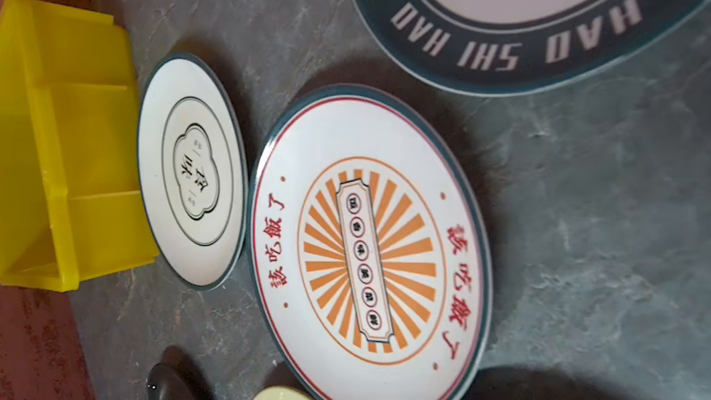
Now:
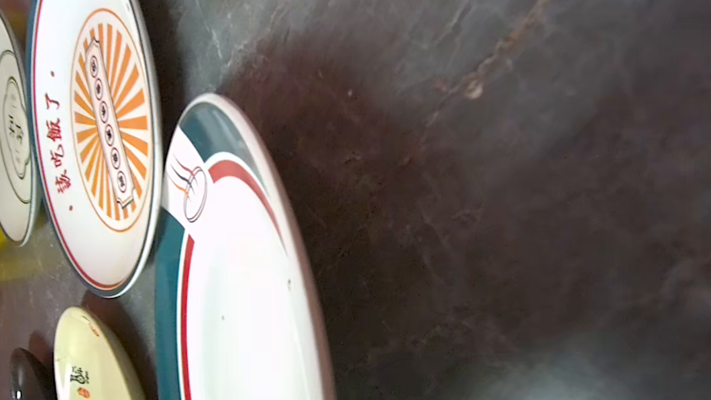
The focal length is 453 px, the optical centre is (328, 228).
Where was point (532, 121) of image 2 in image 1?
out of view
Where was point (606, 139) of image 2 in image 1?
out of view
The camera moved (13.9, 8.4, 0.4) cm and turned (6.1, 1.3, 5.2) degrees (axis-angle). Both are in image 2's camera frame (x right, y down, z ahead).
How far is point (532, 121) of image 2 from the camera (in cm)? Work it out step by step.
Match in image 1: out of view, so can't triangulate
Depth ≈ 10.4 cm
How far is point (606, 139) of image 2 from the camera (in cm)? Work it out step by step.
Match in image 1: out of view, so can't triangulate
Depth ≈ 9.4 cm
